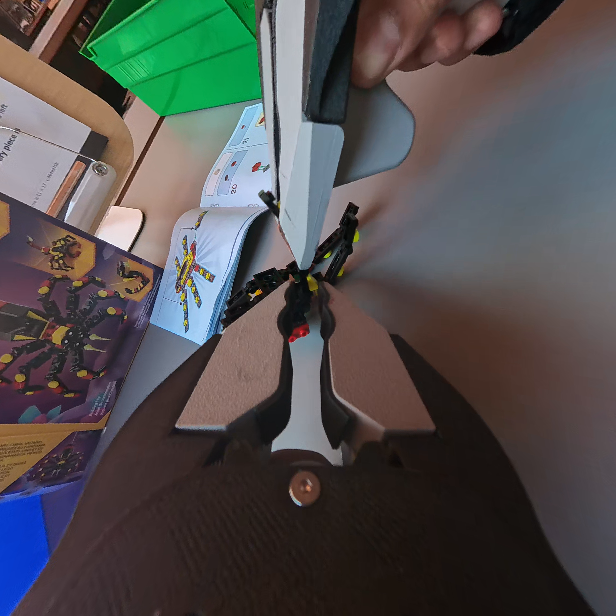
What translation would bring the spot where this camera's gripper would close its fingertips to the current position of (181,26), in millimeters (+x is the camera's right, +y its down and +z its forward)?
(-114, -240, 82)

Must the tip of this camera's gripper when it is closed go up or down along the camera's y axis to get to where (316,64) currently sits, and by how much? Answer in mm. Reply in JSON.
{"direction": "up", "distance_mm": 52}

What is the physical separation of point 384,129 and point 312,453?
0.522 ft

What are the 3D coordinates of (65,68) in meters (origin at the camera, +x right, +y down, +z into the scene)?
(-1.241, -1.228, 1.323)

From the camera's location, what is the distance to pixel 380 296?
0.503 feet

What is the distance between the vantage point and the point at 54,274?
18.9 centimetres

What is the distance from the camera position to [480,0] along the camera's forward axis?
10.2 cm

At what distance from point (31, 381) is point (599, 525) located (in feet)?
1.04

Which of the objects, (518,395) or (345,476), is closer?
(345,476)

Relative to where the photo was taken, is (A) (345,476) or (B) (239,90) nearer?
(A) (345,476)

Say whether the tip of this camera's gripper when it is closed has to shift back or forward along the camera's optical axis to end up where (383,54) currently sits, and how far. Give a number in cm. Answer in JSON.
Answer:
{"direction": "back", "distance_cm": 7.0}

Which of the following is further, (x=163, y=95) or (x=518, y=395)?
(x=163, y=95)

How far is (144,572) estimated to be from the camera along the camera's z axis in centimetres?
4.0

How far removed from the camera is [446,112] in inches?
6.76

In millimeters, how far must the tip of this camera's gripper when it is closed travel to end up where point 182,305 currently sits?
128

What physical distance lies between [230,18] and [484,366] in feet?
1.02

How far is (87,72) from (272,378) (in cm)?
231.2

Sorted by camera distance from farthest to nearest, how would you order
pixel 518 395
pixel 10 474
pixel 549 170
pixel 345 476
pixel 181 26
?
pixel 181 26, pixel 10 474, pixel 549 170, pixel 518 395, pixel 345 476

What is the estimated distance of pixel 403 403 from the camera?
0.07 metres

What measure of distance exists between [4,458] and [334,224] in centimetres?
28.7

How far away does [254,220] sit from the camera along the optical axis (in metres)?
0.23

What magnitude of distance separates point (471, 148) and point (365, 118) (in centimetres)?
9.8

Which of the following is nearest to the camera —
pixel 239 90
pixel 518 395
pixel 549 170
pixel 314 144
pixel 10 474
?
pixel 314 144

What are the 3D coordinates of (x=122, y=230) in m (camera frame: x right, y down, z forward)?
(-0.244, -0.102, 0.339)

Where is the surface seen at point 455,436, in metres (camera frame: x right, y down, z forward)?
(0.036, 0.031, 0.063)

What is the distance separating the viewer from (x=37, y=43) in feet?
4.48

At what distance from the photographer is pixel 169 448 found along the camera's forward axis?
0.197ft
